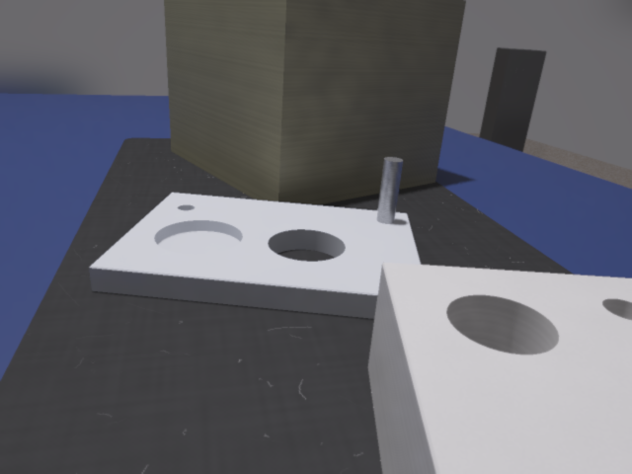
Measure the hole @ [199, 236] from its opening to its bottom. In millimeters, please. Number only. 6
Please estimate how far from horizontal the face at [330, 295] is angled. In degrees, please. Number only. 88
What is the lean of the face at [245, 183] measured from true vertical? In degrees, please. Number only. 0
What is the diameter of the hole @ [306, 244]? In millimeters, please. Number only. 39
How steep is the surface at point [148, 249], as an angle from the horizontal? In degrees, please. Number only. 0
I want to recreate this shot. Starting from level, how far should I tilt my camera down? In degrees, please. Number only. 23
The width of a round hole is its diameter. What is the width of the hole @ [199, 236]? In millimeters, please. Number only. 43
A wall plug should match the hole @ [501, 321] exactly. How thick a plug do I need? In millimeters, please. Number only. 29
